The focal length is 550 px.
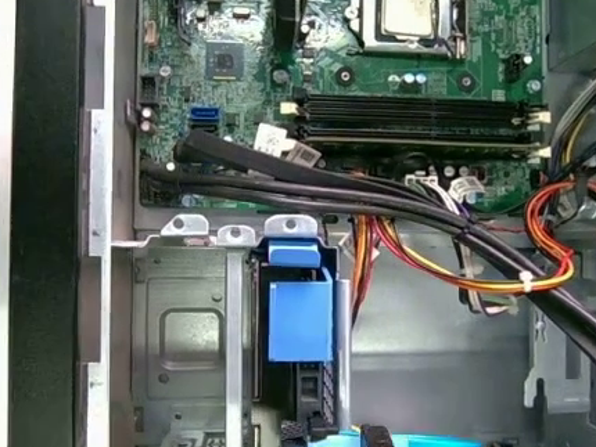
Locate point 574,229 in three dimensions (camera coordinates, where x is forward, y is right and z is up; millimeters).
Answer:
(311, 159, -3)

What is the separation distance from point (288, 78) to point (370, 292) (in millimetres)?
139

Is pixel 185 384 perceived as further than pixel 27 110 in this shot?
Yes

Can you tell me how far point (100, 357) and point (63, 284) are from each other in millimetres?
25

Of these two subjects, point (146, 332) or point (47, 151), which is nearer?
point (47, 151)

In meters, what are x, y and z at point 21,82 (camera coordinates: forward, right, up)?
(0.158, -0.079, 0.041)

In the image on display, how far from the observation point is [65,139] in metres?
0.158

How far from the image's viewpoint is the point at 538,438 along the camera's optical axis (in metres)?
0.341

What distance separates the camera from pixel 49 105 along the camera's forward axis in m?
0.158

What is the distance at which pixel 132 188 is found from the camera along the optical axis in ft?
1.015

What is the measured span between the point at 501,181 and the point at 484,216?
2.6 centimetres

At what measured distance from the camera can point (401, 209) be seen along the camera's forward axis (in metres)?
0.262

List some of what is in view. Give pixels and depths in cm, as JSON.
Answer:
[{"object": "motherboard", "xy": [331, 31], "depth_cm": 32.8}, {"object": "disk", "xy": [301, 323], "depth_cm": 17.8}, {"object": "metal drive cage", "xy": [186, 335], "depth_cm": 32.5}]

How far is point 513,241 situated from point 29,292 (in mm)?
276

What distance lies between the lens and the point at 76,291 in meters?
0.158

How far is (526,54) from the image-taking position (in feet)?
1.083

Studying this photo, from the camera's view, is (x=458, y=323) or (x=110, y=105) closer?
(x=110, y=105)

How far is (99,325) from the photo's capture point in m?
0.164
